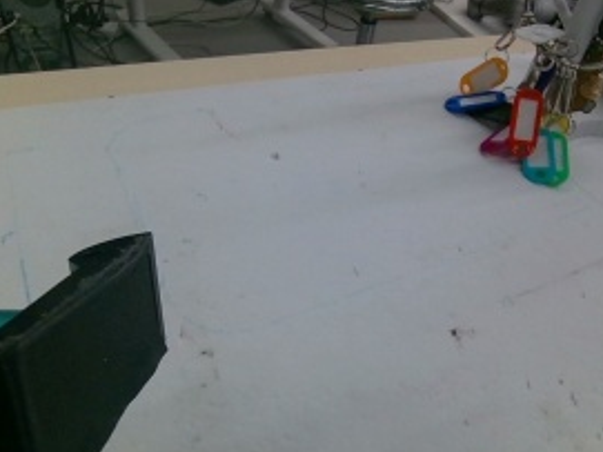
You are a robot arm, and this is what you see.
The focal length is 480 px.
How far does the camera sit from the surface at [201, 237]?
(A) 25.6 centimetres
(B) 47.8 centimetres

A

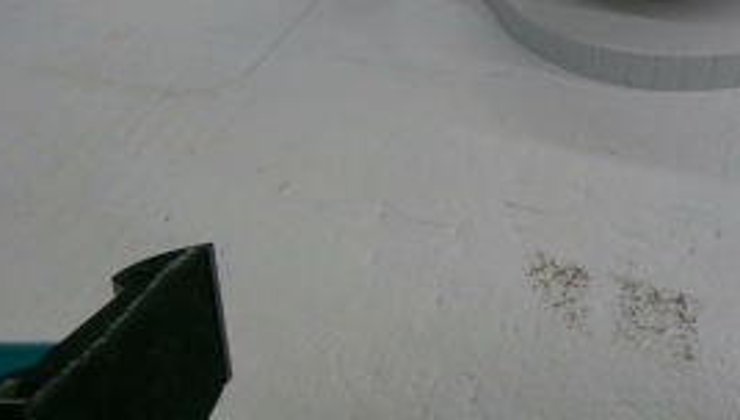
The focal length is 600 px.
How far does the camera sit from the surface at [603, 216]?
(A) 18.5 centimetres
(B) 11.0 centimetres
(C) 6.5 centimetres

A

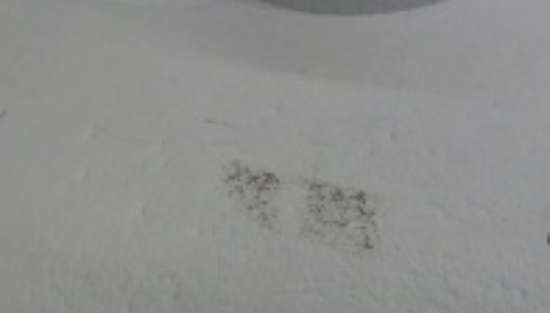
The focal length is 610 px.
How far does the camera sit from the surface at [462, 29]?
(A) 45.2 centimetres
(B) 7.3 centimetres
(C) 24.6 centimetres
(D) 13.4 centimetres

C

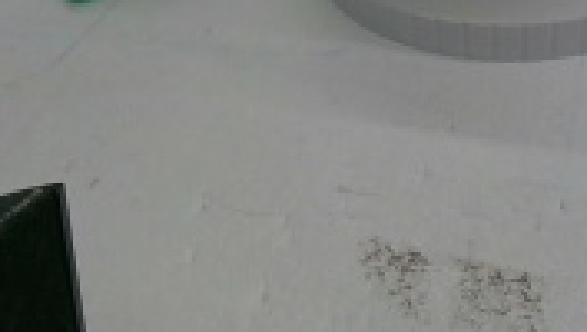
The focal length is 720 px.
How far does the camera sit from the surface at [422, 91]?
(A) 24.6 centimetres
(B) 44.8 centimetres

A

